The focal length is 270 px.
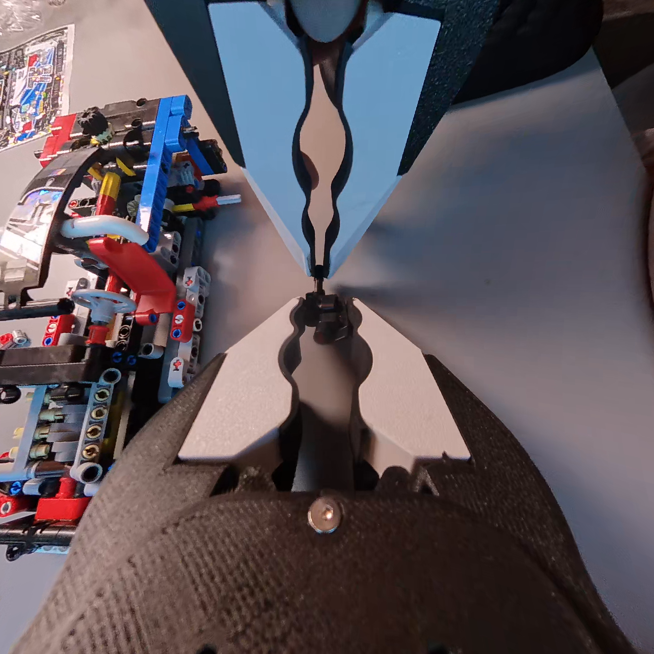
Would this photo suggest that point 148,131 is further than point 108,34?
No

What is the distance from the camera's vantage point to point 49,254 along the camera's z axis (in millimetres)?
113

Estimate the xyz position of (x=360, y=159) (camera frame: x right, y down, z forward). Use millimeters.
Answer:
(12, -62, 101)

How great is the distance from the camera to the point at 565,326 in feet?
0.46

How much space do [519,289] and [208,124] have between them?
257 mm

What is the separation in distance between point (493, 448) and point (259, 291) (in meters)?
0.14

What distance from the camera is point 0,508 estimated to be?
0.13 meters

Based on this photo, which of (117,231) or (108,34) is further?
(108,34)

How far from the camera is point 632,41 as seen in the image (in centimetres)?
25.6

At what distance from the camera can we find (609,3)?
3.209ft

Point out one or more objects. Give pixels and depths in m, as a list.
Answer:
- glossy plastic many-coloured lego vehicle (117, 283): 0.156 m
- printed paper instruction sheet (32, 84): 0.274 m
- shiny metal screw (324, 515): 0.052 m

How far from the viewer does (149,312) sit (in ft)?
0.48

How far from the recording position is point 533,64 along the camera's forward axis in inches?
6.98

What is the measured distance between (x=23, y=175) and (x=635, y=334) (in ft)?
1.46

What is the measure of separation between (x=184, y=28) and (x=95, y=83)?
29.6cm

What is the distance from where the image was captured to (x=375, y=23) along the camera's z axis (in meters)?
0.08

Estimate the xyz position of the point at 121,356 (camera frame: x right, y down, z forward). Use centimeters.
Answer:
(-9.6, 1.4, 12.8)

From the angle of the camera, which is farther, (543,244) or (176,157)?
(176,157)
